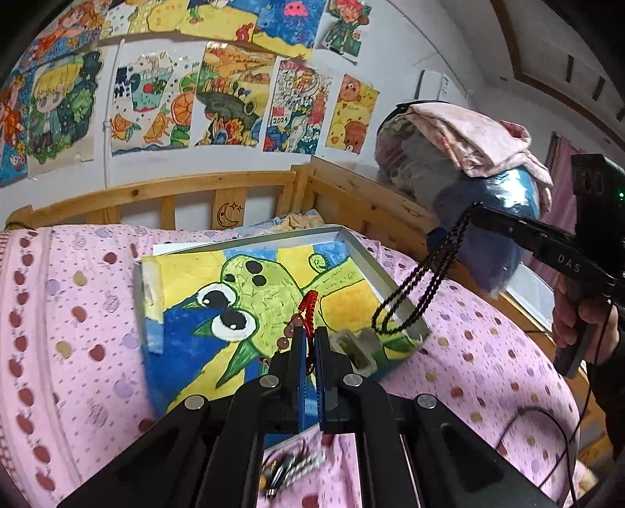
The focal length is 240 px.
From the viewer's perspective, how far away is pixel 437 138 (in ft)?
1.389

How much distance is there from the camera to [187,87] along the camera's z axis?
0.490m

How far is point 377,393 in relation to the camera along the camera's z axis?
71mm

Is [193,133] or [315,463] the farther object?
[193,133]

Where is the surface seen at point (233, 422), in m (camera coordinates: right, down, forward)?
(-0.022, 0.044, 0.058)

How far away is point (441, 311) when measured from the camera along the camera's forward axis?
1.243ft

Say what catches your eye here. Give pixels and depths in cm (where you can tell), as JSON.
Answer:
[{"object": "red cord bracelet", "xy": [309, 309]}, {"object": "bedsheet", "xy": [78, 313]}, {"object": "black bead necklace", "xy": [414, 289]}, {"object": "tray", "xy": [379, 275], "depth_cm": 39.1}]

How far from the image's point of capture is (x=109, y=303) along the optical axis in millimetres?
197

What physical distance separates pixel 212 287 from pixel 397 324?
27.8cm

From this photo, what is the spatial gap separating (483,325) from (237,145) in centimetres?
87.2

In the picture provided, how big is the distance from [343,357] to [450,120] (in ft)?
1.896

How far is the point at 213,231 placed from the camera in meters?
0.389

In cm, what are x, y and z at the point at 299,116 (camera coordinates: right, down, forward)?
(-3.9, -61.1, 79.8)

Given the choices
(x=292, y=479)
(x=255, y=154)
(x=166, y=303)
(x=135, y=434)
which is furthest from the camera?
(x=255, y=154)

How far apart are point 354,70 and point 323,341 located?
3.814 ft

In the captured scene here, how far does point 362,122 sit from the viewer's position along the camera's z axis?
3.280ft

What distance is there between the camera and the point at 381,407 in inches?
2.55

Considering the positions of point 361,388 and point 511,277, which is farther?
point 511,277
